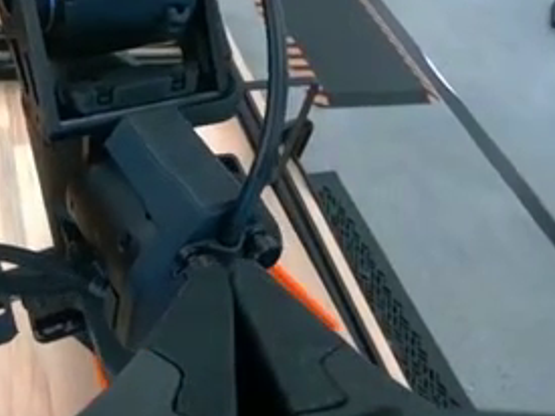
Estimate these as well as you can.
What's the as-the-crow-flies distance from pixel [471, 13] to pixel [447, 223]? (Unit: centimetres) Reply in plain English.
Roughly 142 cm.
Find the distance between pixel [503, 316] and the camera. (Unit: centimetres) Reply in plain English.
Roughly 196 cm.
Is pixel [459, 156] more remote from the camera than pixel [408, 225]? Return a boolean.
True
